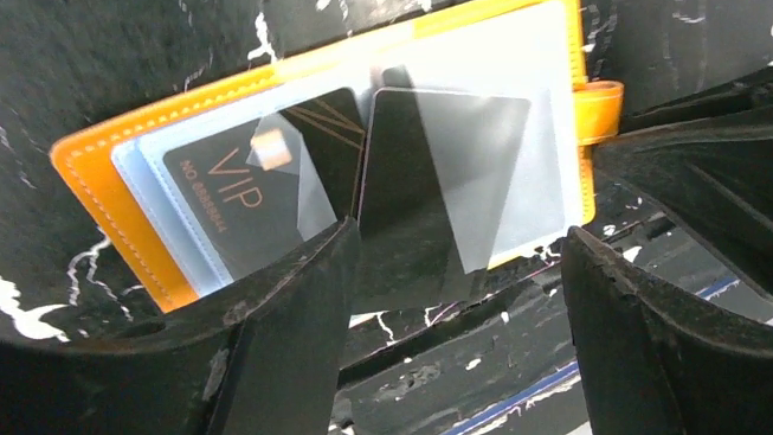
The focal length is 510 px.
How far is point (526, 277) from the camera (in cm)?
23.3
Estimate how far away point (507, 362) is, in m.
0.257
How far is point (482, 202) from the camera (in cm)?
18.4
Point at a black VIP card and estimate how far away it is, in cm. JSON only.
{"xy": [262, 203], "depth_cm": 15.1}
